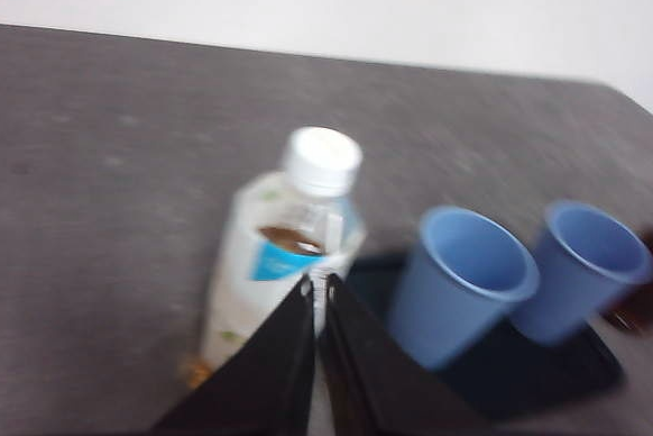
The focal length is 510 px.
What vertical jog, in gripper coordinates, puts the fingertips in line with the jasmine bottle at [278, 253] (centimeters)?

4.2 down

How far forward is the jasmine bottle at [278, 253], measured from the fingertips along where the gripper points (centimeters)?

9.0

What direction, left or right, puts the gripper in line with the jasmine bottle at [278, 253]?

left

